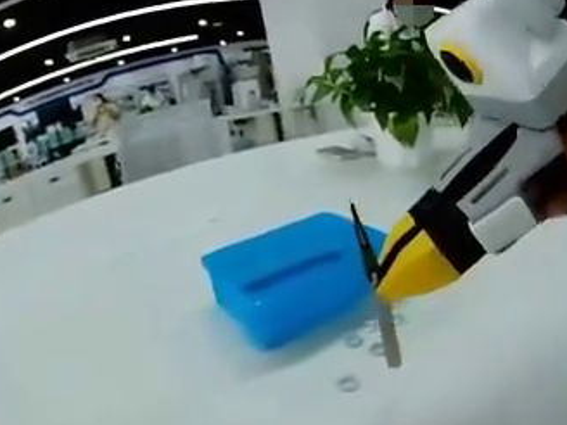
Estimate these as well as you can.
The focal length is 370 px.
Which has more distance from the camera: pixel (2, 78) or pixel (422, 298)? pixel (2, 78)
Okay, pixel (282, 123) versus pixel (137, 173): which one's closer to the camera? pixel (137, 173)
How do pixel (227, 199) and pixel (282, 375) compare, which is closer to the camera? pixel (282, 375)
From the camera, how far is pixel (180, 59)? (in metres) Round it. 5.1 metres
